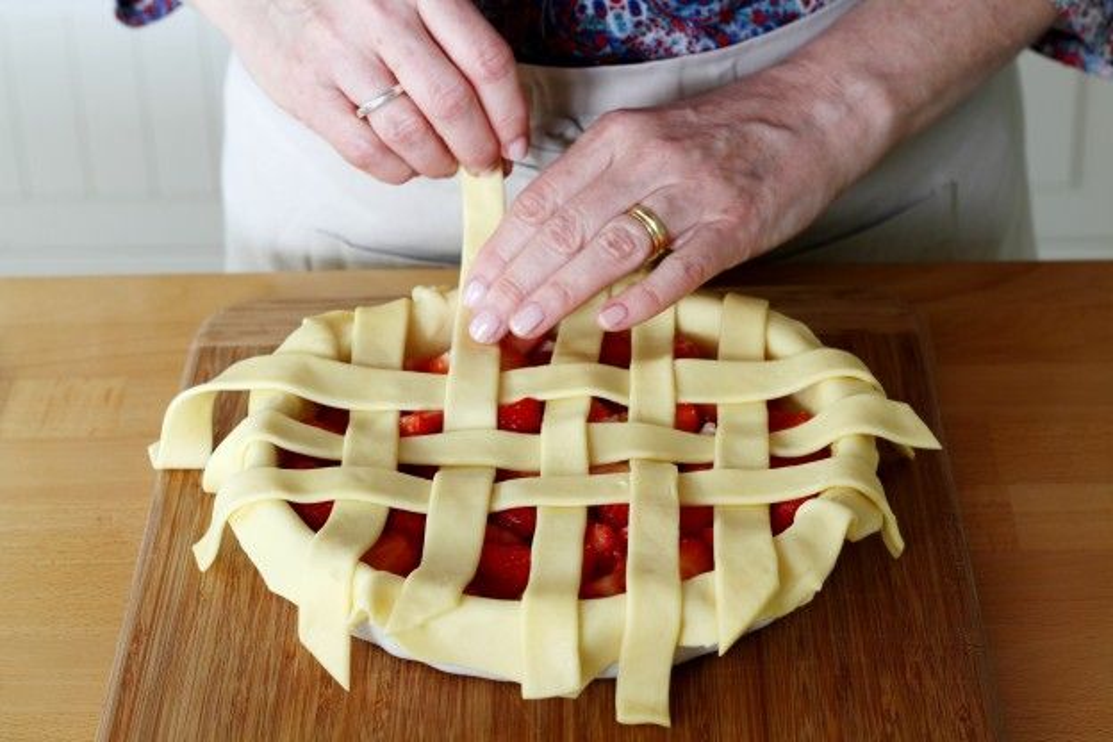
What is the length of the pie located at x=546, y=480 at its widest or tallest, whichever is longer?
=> 31.0 centimetres
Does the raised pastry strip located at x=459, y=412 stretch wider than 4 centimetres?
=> no
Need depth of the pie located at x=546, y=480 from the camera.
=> 100.4 centimetres
